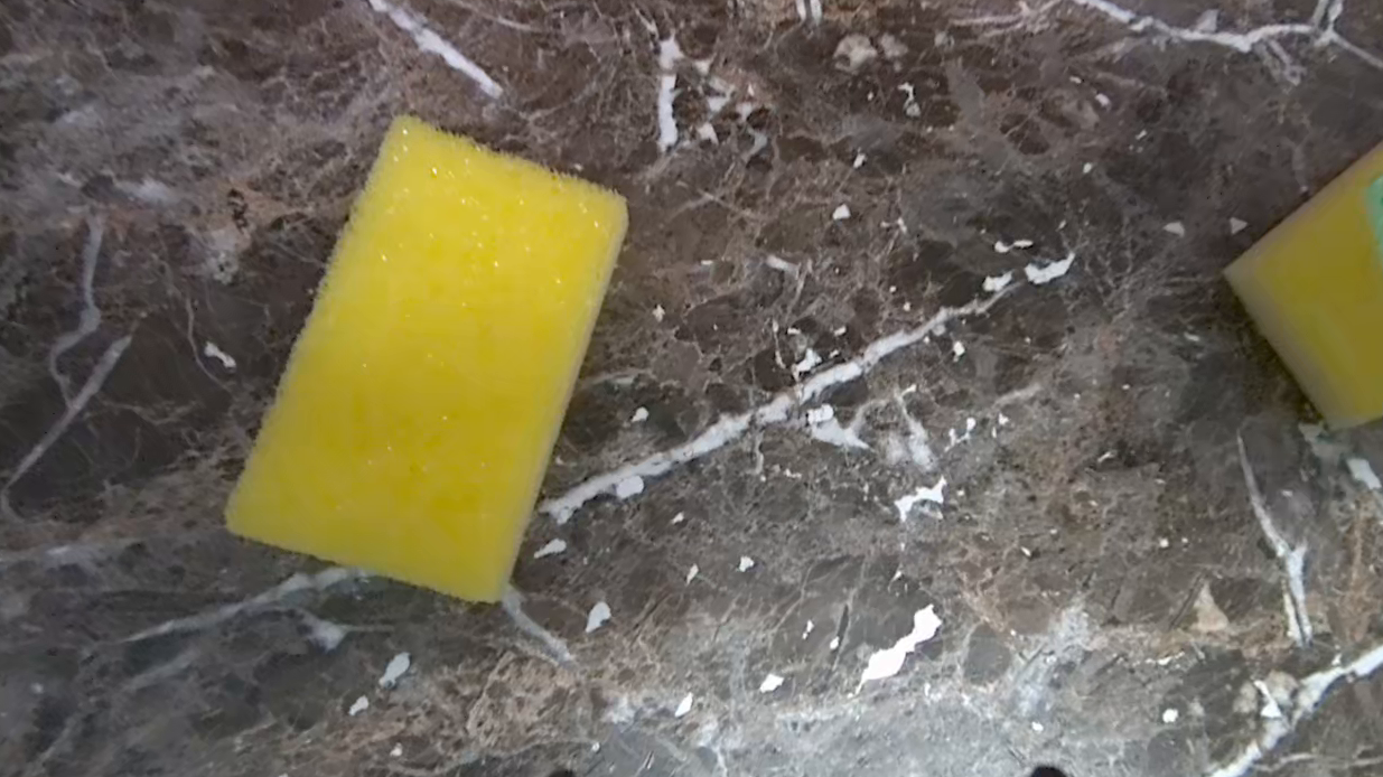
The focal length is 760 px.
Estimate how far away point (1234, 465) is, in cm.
27.6
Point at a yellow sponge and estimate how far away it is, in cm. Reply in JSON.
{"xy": [428, 359], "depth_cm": 20.6}
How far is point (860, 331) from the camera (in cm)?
25.6
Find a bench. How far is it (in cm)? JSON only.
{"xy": [792, 488], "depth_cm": 24.1}
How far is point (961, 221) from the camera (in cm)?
27.2
